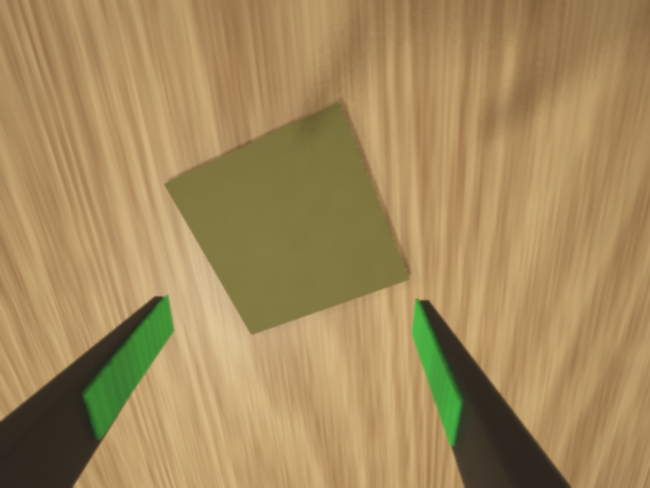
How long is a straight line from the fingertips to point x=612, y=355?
~19.4 cm
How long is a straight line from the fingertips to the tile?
~8.3 cm
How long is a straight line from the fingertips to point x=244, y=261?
~9.2 cm
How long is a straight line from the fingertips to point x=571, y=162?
~14.7 cm
